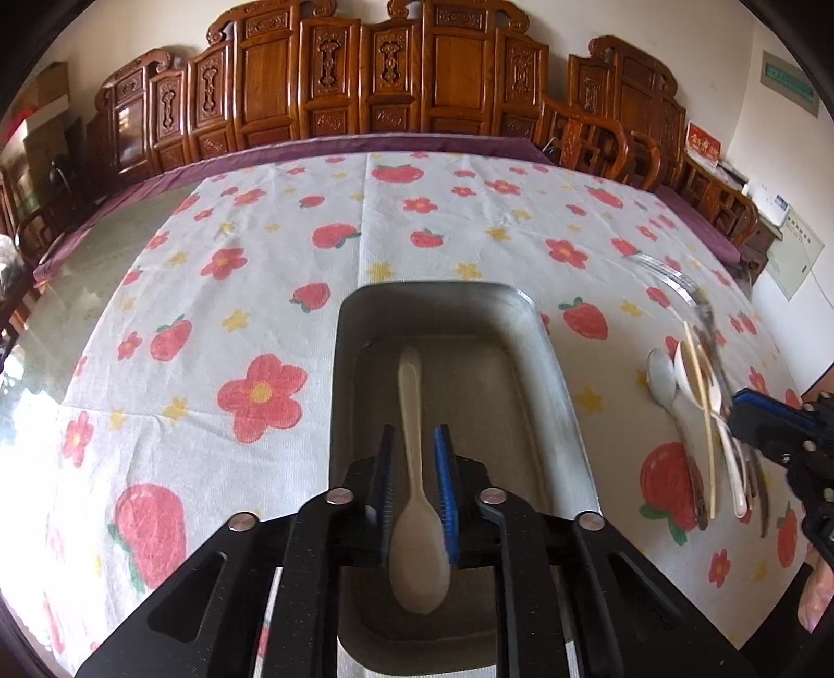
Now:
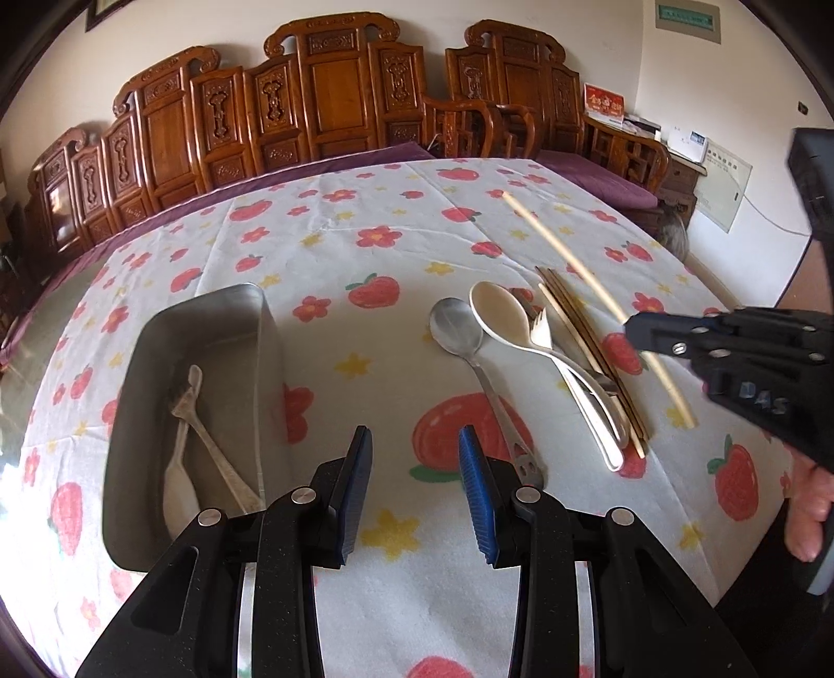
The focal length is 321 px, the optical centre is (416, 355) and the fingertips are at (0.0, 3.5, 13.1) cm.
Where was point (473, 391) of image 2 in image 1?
[674, 440]
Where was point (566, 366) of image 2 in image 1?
[724, 429]
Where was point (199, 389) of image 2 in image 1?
[419, 397]
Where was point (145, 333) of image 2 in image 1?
[345, 309]
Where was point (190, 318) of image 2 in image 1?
[407, 302]
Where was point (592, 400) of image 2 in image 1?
[737, 461]
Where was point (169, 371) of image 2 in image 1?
[352, 361]
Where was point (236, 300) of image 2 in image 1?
[479, 298]
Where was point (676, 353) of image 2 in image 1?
[805, 449]
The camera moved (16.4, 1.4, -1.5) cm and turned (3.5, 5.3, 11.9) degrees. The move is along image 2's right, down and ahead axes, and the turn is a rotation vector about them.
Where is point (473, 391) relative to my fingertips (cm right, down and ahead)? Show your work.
Match in image 1: (674, 440)
Lens distortion: too large to triangulate
Depth by eye ≈ 22.6 cm
Right of the camera = (x − centre x) × depth / focal length = (473 − 416) × 22.6 / 321 = 4.0 cm
Down from the camera = (y − centre y) × depth / focal length = (391 − 355) × 22.6 / 321 = 2.5 cm
Offset = (right, down, depth) − fingertips = (4.0, 2.5, 22.6) − (0.0, 3.5, 13.1) = (4.0, -1.0, 9.5) cm
Would closing now pinch that exact spot? no
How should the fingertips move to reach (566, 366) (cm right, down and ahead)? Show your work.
Match in image 1: (724, 429)
Lens distortion: too large to triangulate
Depth by eye ≈ 21.4 cm
Right of the camera ≈ 10.9 cm
Down from the camera ≈ 0.9 cm
Offset = (right, down, depth) − fingertips = (10.9, 0.9, 21.4) − (0.0, 3.5, 13.1) = (10.9, -2.6, 8.3) cm
Would closing now pinch that exact spot? no
